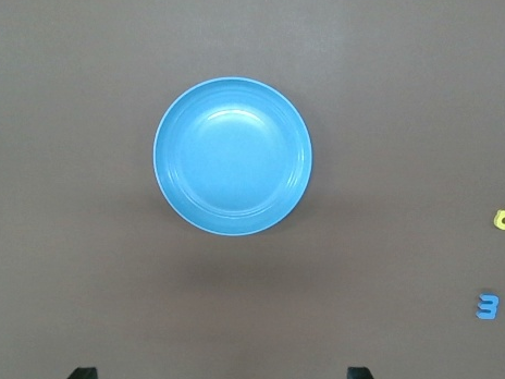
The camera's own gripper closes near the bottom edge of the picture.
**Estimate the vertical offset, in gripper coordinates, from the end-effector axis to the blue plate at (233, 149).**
11.5 cm up.

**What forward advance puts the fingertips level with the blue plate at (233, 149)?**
Around 38.9 cm.

